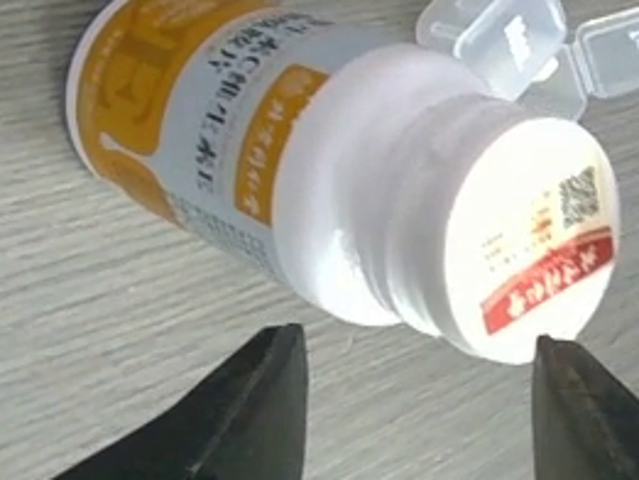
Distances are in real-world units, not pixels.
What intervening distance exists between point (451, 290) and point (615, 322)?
27.6 centimetres

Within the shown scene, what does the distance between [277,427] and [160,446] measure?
0.081 ft

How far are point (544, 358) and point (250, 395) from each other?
0.038 meters

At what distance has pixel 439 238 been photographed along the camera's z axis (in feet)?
0.500

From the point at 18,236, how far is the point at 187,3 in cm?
6.2

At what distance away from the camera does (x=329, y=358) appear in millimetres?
306

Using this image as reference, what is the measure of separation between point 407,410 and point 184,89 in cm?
17.6

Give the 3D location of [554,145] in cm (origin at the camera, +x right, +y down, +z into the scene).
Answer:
(3.6, -1.5, 16.0)

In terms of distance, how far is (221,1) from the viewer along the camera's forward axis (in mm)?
205

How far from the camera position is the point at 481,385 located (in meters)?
0.362

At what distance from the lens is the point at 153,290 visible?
0.257 m

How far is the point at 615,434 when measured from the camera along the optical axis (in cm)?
9.7

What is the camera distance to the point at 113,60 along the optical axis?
209 millimetres

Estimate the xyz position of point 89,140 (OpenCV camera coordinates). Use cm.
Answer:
(-4.6, -2.0, 21.8)

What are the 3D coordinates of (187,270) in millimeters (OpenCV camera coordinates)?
(-31, 7, 262)

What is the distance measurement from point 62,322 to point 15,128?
0.047 m

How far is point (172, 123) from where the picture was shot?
19.3cm

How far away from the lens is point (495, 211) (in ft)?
0.508
